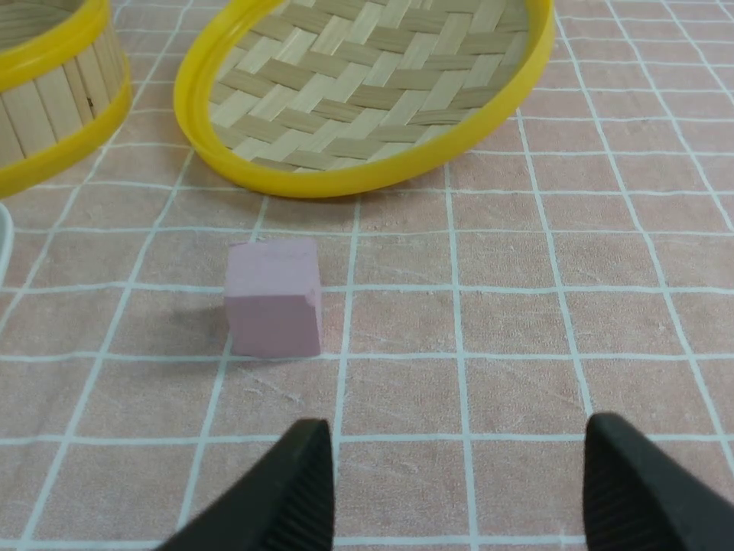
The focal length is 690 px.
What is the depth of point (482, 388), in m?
0.275
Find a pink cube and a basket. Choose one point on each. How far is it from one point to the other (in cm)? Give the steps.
Pink cube: pixel (273, 304), depth ≈ 26.4 cm
Basket: pixel (338, 92), depth ≈ 41.5 cm
Offset across the image ≈ 12.3 cm
Depth offset = 41.5 − 26.4 = 15.1 cm
Distance = √(offset across the image² + depth offset²) = √(12.3² + 15.1²) = 19.5 cm
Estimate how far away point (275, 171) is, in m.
0.354
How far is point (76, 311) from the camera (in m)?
0.299
